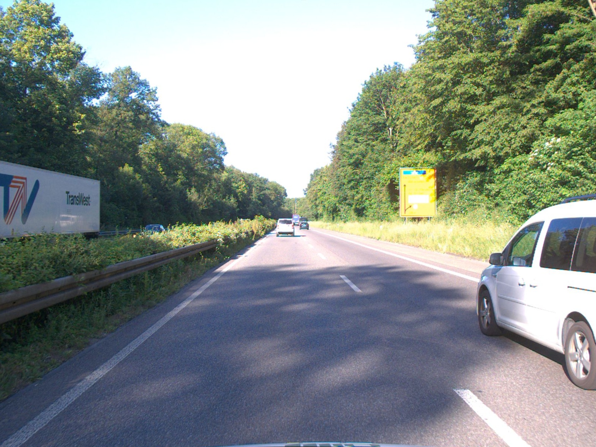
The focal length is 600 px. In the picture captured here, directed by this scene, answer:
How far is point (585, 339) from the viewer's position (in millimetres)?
5850

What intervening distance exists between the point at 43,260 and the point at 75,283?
519 millimetres

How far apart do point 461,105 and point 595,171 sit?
1143cm

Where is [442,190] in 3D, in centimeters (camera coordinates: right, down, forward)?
(1294, -283, 5366)

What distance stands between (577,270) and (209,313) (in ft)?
20.0

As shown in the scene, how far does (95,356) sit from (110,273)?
316cm

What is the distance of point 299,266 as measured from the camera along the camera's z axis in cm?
2101

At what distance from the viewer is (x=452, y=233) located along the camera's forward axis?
31119mm

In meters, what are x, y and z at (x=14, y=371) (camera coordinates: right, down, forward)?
(-2.67, 1.33, 5.68)

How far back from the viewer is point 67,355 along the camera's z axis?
22.2 ft

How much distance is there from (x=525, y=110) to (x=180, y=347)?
95.8 feet

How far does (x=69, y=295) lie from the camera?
802cm

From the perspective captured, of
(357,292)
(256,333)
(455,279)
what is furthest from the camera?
(455,279)

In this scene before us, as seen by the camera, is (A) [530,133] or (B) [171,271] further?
(A) [530,133]

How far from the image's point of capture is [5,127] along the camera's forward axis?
151 feet

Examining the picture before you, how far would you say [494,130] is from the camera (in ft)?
113

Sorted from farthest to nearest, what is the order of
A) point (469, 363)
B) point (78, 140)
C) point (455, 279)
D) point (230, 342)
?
point (78, 140) > point (455, 279) > point (230, 342) > point (469, 363)

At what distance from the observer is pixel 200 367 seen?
6.41 m

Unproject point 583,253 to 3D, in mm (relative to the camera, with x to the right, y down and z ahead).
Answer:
(2807, 285, 5895)

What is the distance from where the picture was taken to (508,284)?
7.77 metres

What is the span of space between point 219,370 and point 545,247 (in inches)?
155

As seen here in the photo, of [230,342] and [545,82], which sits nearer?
[230,342]
